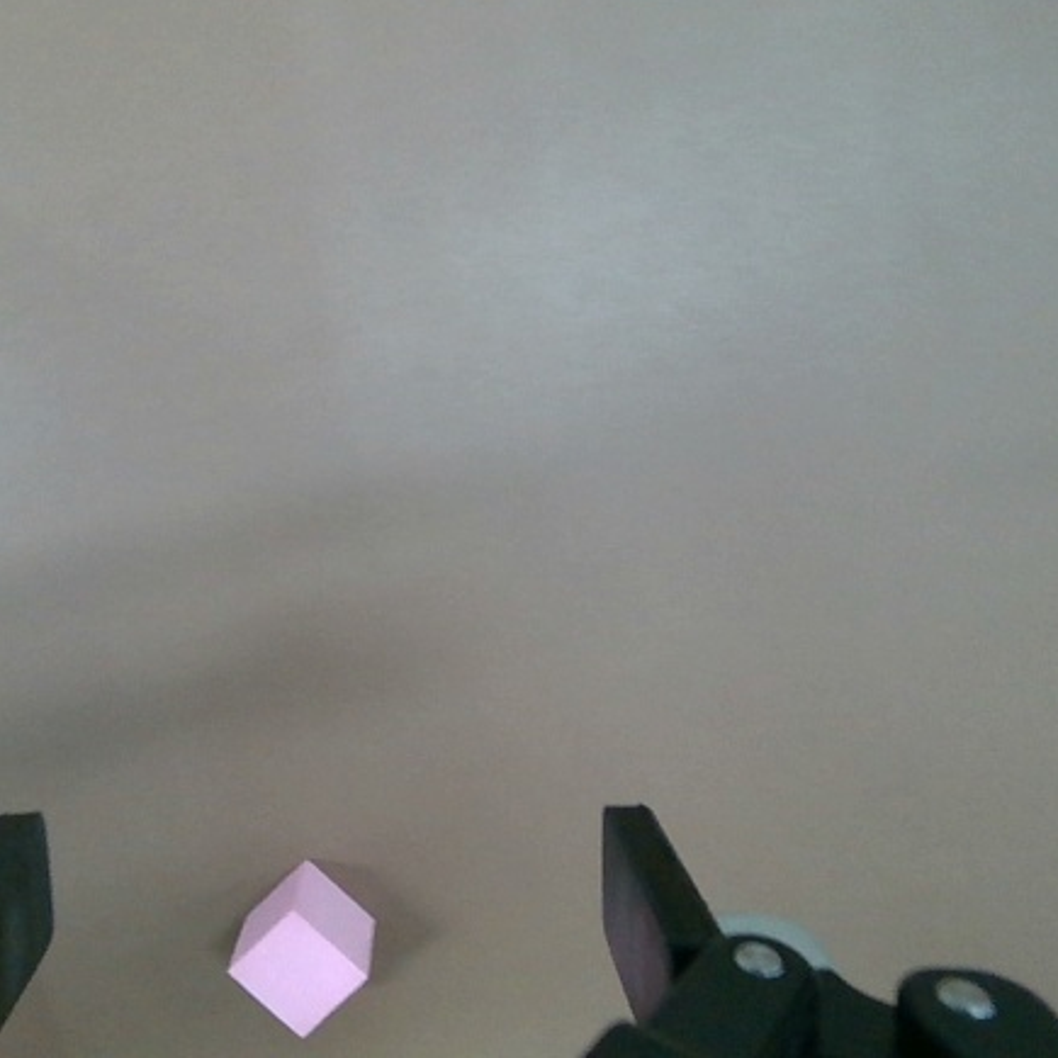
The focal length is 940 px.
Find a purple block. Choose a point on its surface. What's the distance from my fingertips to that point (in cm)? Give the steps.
Where the fingertips would meet: pixel (330, 820), depth ≈ 16.4 cm
Purple block: pixel (302, 949), depth ≈ 55.6 cm
Ahead = object depth - fingertip depth = 55.6 - 16.4 = 39.2 cm
Right of the fingertips ≈ -4.3 cm
Down from the fingertips ≈ 22.0 cm
Distance = √(ahead² + right² + down²) = √(39.2² + (-4.3)² + 22.0²) = 45.2 cm
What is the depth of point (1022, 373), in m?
0.552
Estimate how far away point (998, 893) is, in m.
0.592
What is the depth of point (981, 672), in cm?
57.5
